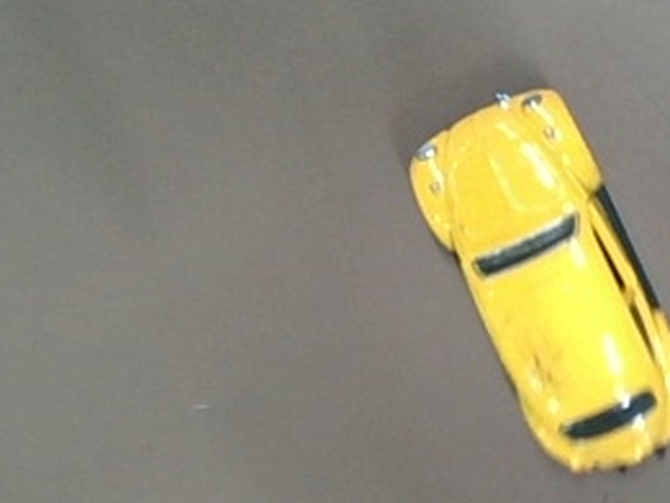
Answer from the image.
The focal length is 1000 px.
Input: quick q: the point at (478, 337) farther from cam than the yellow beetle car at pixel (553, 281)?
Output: Yep.
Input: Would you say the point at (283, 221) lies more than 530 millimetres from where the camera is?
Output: Nope.
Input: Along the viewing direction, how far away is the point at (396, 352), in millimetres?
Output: 297 millimetres.
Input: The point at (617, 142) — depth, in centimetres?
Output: 27.2 centimetres.
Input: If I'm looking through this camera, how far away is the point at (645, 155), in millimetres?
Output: 271 millimetres.
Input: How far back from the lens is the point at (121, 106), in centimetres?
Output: 31.1 centimetres.
